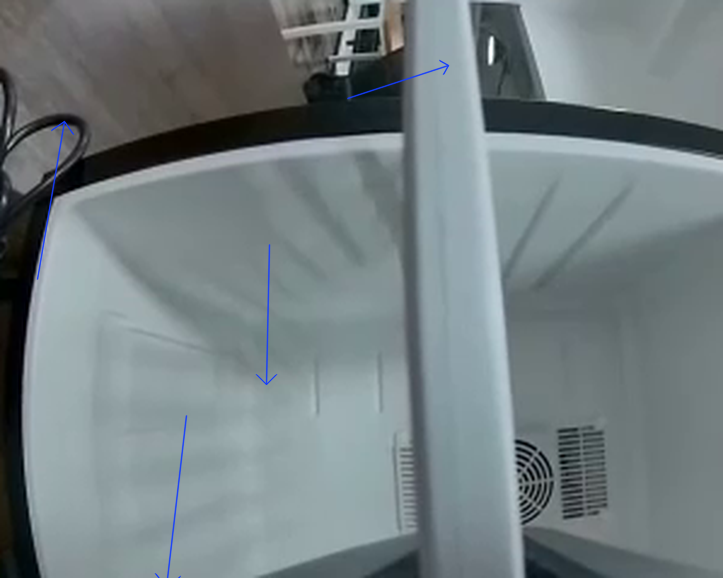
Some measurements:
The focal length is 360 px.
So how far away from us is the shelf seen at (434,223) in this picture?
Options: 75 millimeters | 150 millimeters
75 millimeters
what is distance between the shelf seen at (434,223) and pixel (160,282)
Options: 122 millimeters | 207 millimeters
207 millimeters
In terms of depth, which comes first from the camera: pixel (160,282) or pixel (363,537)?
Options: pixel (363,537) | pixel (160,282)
pixel (160,282)
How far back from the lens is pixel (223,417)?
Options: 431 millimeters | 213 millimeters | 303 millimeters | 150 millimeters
303 millimeters
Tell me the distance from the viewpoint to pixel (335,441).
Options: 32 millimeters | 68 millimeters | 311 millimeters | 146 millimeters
311 millimeters
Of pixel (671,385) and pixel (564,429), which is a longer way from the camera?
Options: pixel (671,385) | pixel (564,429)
pixel (564,429)
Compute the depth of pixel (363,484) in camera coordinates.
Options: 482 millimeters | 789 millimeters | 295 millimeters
295 millimeters
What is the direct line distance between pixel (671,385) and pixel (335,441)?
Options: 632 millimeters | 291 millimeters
291 millimeters
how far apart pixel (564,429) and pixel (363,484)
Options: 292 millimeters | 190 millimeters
190 millimeters
